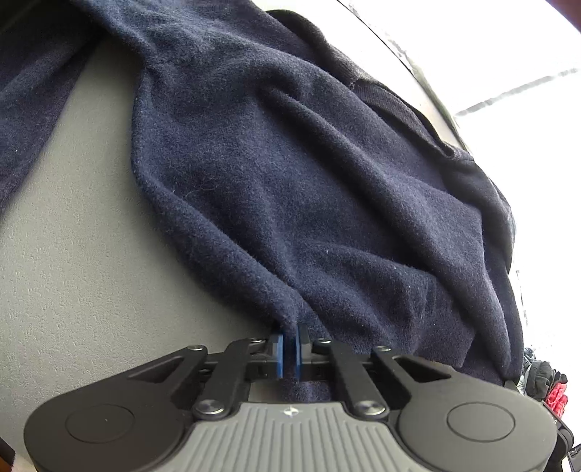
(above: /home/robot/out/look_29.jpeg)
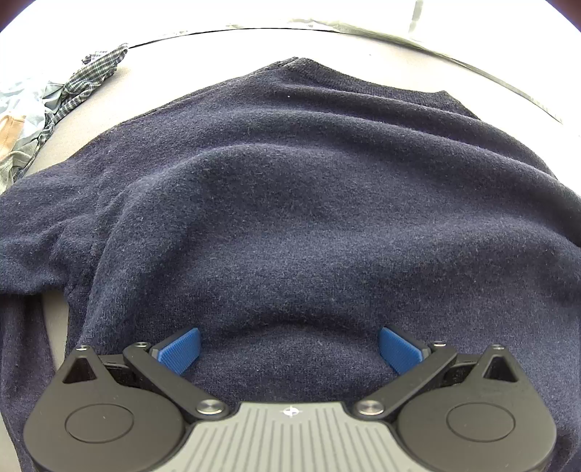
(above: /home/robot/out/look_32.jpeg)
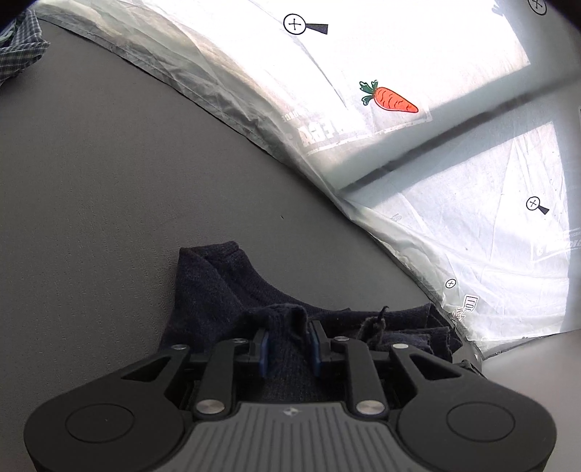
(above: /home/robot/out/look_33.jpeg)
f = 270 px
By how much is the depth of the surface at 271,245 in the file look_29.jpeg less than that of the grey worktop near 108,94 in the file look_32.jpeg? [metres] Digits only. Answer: 0.108
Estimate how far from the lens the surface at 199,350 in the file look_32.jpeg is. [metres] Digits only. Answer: 0.127
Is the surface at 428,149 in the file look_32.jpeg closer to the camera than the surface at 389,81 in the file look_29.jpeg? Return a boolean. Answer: True
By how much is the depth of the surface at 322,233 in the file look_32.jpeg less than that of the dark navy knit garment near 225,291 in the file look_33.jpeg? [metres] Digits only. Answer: 0.068
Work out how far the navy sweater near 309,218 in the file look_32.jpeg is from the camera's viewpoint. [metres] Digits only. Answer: 0.146
